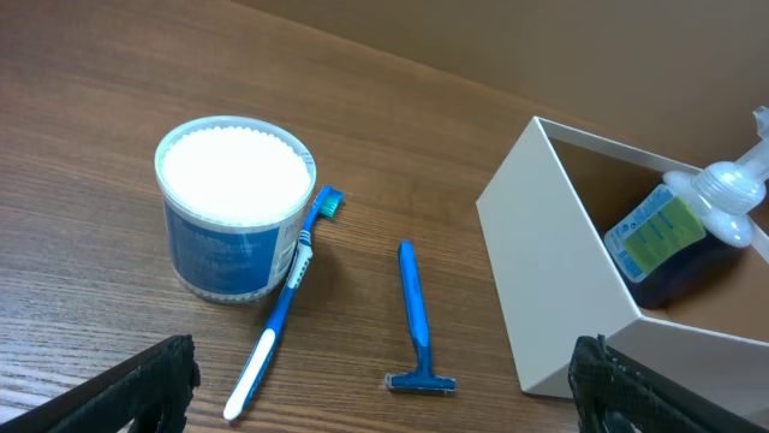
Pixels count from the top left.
**What's your best estimate of how long the container at (231, 254) is?**
Approx. 108 mm

**For a two-finger grasp, how wide is the container at (231, 254)?**
Approx. 65 mm

**Tell me how far into the scene the blue razor at (421, 380) sits, measured from the camera.**
Approx. 233 mm

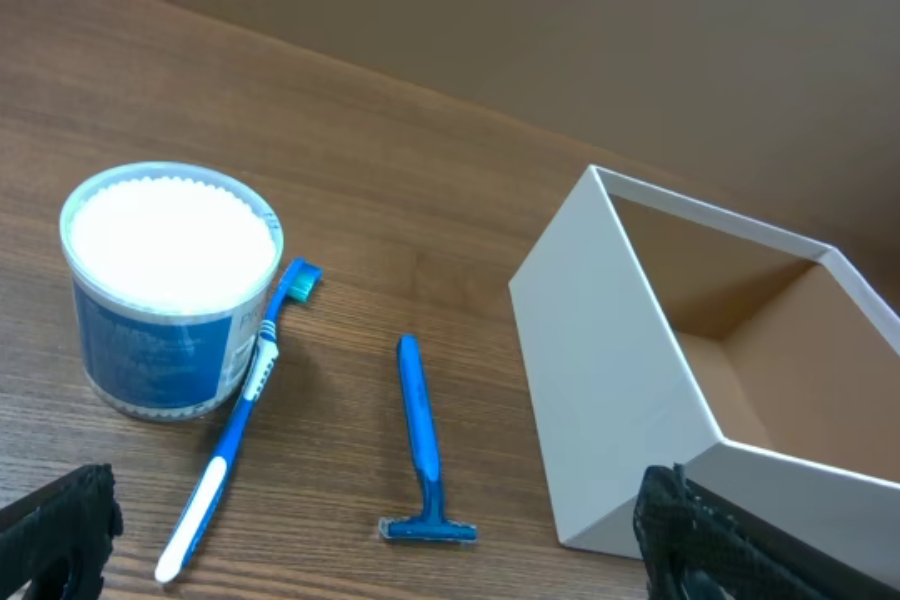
**Tell me how far into the scene the container at (165, 359) sits, measured from the camera.**
Approx. 201 mm

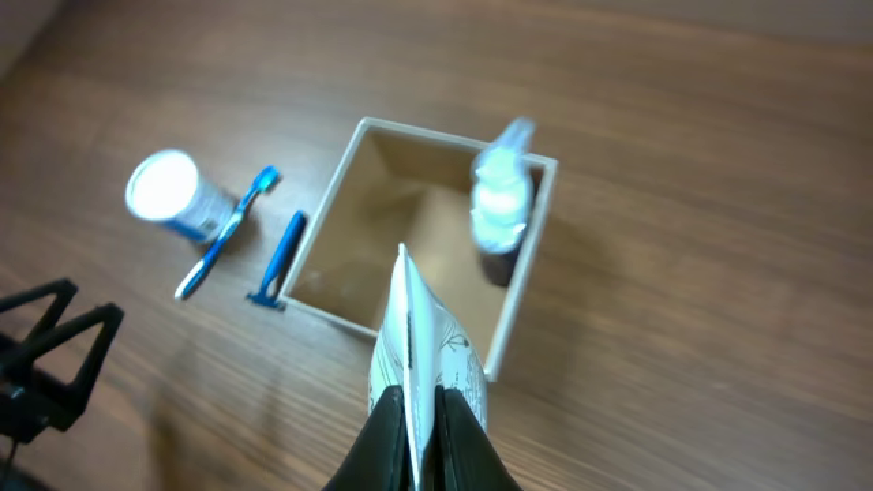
**Tell me how far into the scene the container at (173, 198) sits, measured from the camera.**
Approx. 457 mm

